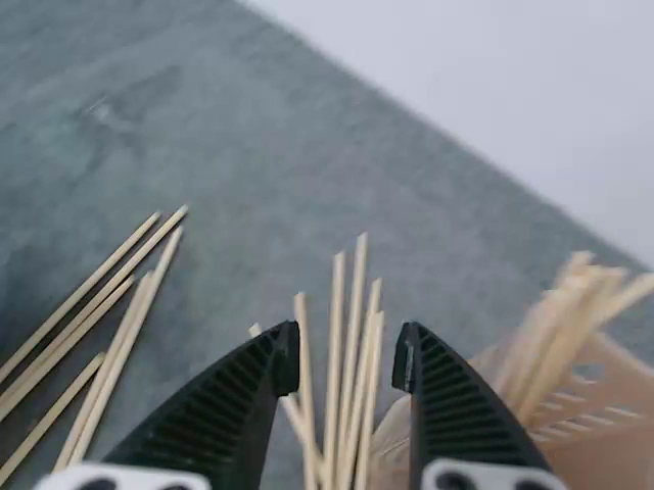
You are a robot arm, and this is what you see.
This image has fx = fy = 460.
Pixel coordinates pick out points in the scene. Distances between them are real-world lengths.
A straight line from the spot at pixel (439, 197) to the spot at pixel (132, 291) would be 237 mm long.
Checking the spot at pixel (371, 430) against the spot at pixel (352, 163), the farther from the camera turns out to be the spot at pixel (352, 163).
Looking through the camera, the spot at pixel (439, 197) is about 371 mm away.
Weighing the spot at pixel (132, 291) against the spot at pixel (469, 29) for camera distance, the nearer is the spot at pixel (132, 291).
